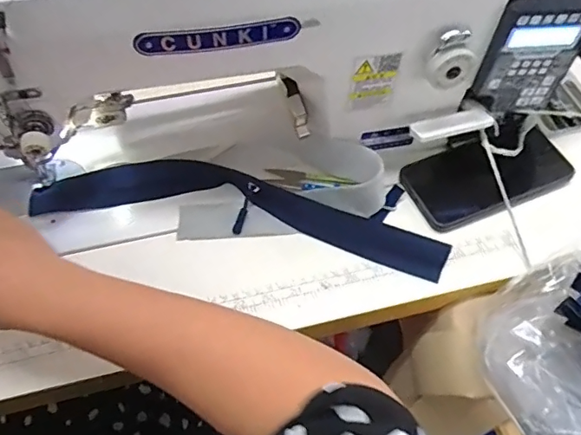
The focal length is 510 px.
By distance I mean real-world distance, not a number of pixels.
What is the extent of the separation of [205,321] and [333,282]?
0.485 feet

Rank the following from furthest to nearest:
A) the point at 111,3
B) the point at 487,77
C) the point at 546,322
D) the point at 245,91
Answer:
the point at 245,91
the point at 487,77
the point at 546,322
the point at 111,3

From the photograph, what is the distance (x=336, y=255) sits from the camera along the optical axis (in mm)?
469

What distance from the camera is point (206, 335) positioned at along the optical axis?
33.6cm

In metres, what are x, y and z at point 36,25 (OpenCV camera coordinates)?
(-0.163, -0.123, 0.324)

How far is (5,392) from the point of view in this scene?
1.291 feet

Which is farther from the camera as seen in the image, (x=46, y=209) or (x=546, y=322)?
(x=46, y=209)

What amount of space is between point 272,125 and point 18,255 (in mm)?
271

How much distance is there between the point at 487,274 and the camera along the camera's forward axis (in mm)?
456

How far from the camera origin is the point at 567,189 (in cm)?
50.2

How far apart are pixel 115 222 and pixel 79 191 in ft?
0.168

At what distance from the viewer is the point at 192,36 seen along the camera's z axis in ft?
1.166

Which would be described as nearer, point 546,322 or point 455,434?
point 546,322

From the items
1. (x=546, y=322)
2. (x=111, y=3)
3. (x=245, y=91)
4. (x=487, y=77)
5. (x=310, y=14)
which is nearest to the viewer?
(x=111, y=3)

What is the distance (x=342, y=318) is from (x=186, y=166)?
20.9cm

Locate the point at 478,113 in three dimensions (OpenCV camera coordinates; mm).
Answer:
(176, -97, 473)

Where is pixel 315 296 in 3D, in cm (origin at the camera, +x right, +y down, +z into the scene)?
(2.2, 7.0, 44.6)

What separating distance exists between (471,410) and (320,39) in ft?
1.132

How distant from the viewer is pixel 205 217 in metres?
0.484

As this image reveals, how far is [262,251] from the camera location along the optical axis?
0.467m

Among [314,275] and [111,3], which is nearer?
[111,3]

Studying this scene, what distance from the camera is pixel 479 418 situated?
1.446ft

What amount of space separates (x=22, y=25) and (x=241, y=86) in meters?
0.287
